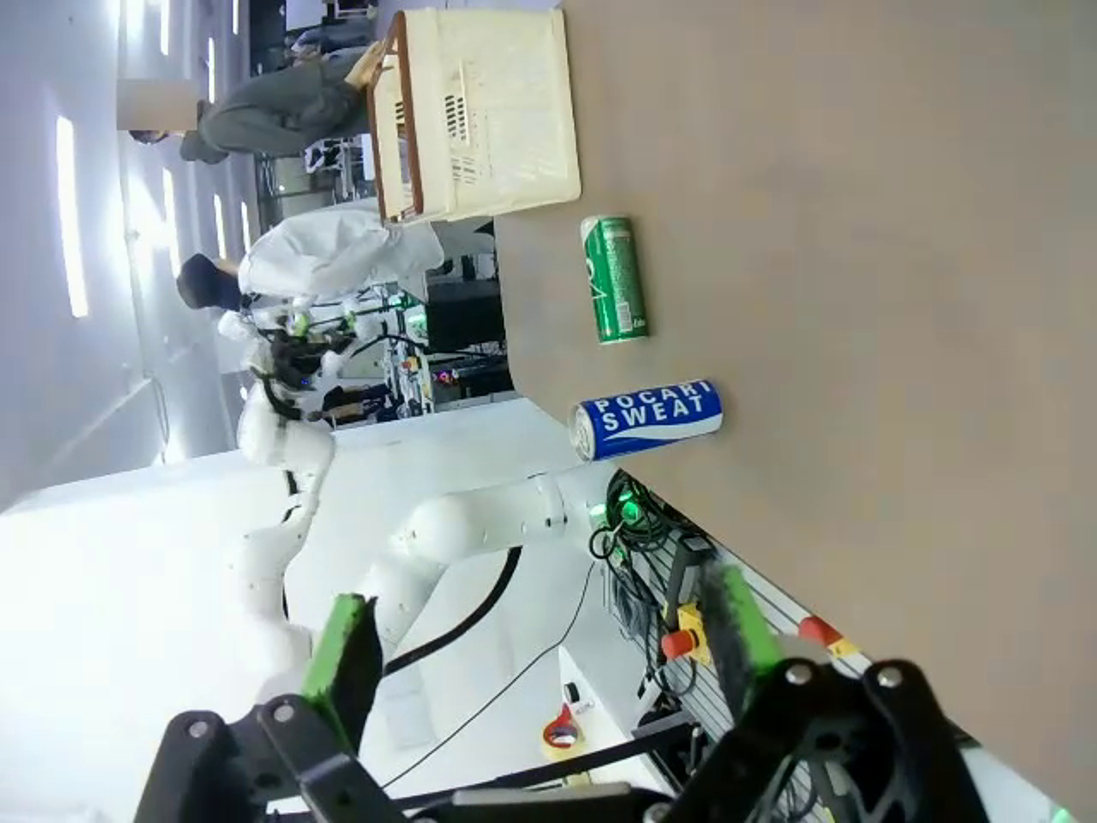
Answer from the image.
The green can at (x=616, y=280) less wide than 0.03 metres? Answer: No.
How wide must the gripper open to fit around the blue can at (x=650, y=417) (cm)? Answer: The blue can at (x=650, y=417): about 5.1 centimetres.
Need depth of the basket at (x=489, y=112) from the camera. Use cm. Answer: Close to 64.5 centimetres.
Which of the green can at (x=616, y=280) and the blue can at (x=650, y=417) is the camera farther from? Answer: That would be the green can.
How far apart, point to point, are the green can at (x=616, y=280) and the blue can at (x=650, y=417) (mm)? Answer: About 172 millimetres.
